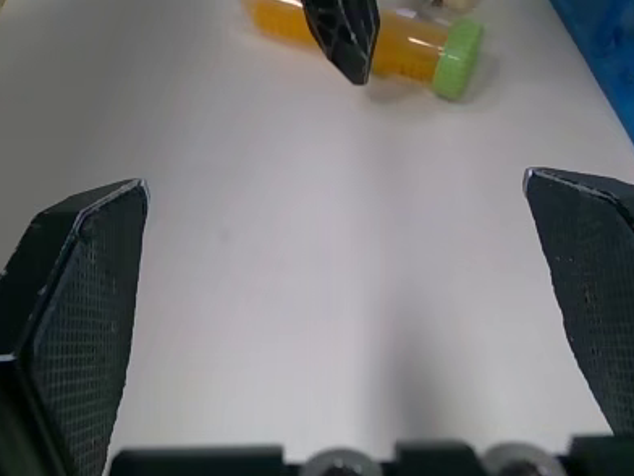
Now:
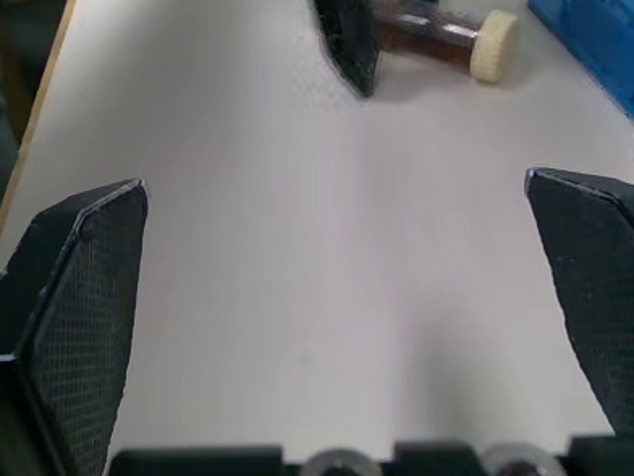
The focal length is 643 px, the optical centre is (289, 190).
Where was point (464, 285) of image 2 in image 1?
[386, 192]
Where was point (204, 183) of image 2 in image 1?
[162, 68]
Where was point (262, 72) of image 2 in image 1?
out of view
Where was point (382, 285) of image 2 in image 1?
[309, 181]
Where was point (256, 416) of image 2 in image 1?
[166, 278]
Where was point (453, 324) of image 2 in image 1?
[366, 224]
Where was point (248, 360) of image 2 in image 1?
[169, 229]
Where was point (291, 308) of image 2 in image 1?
[219, 190]
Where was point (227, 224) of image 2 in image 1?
[175, 108]
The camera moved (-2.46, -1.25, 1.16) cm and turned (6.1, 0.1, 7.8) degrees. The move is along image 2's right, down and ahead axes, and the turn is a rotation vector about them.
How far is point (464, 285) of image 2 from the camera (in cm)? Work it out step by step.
In image 1: (386, 192)
Lens distortion: small
Corrected for the turn = (386, 192) rotated by (-6.1, -0.1, -7.8) degrees = (389, 247)
Shift in x = 389 - 464 = -75 px
Pixels from centre = 389 - 289 = 100 px
Depth = (focal length × move right - pixels from centre × move ahead) / shift = (643 × (-2.46) - 100 × 1.16) / (-75) = (-1581.78 - 116) / (-75) = -1697.78 / (-75) = 22.6 cm
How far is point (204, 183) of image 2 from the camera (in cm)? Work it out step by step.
In image 1: (162, 68)
Lens distortion: small
Corrected for the turn = (162, 68) rotated by (-6.1, -0.1, -7.8) degrees = (152, 156)
Shift in x = 152 - 204 = -52 px
Pixels from centre = 152 - 289 = -137 px
Depth = (focal length × move right - pixels from centre × move ahead) / shift = (643 × (-2.46) - (-137) × 1.16) / (-52) = (-1581.78 - (-158.92)) / (-52) = -1422.86 / (-52) = 27.4 cm
